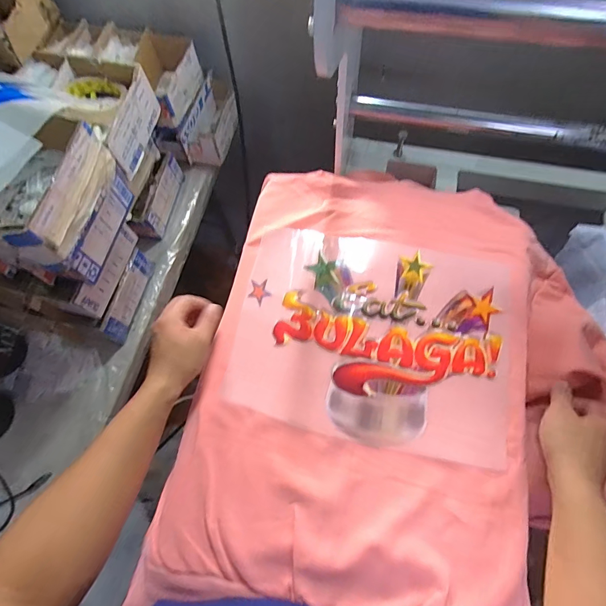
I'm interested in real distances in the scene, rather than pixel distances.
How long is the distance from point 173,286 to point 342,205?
1.195 feet

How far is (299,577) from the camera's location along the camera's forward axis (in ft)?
1.333

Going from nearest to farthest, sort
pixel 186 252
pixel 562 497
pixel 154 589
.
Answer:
pixel 562 497, pixel 154 589, pixel 186 252

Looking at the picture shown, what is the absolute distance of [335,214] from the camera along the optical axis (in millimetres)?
569

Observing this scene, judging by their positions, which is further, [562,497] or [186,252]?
[186,252]

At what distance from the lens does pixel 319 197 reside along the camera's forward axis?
58.0 centimetres

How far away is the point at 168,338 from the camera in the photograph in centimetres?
44.5

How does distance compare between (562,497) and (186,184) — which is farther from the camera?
(186,184)

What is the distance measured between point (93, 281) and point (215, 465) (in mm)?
299

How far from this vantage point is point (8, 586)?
0.284m

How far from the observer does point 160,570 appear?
418 millimetres

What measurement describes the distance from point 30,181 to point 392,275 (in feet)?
1.559

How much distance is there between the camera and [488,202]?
0.561m

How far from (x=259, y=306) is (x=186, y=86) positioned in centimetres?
47.1

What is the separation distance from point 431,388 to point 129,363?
19.68 inches

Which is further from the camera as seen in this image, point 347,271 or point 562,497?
point 347,271

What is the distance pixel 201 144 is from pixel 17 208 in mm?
376

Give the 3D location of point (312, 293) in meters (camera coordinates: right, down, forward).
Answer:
(0.013, -0.013, 0.526)

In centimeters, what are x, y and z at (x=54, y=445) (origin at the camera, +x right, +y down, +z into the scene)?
(-40.8, 23.5, 61.2)

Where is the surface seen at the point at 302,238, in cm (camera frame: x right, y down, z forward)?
(0.0, -9.6, 55.4)

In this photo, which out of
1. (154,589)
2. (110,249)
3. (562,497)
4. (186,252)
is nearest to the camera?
(562,497)

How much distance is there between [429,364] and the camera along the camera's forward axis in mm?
481

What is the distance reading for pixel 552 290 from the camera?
56.5 centimetres
